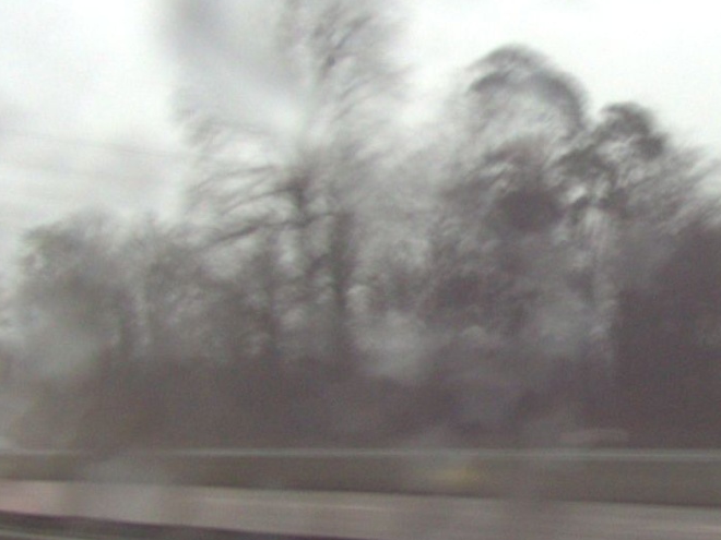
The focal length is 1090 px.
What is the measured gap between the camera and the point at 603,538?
4.07 meters

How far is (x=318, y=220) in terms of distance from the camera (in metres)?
52.3

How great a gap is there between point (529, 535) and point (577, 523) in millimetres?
298

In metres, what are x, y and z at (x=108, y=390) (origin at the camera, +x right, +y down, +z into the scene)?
(-12.65, 6.08, 57.25)

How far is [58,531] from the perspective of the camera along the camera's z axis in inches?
325

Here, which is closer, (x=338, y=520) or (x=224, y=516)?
(x=338, y=520)

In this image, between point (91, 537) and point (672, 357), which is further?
point (91, 537)

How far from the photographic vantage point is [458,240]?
50.5 meters

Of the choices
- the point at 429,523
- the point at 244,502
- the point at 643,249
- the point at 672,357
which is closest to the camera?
the point at 672,357

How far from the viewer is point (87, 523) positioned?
773 centimetres

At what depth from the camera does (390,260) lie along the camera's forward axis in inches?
2064

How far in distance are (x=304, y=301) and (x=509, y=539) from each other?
47212 millimetres

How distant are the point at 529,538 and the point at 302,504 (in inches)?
54.4

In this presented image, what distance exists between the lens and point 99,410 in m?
56.2

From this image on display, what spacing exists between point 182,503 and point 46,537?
6.40 ft

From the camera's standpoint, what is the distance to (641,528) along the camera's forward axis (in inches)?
160

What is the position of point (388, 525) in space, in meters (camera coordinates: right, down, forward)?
(0.13, 1.15, 4.99)

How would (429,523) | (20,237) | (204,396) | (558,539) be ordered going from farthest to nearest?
(20,237) > (204,396) > (429,523) > (558,539)

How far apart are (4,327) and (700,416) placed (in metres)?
83.9

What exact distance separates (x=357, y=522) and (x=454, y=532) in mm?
545

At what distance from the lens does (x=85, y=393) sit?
5701cm

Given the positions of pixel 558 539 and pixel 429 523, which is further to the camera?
pixel 429 523

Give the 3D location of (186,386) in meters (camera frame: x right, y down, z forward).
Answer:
(-7.95, 5.37, 51.81)
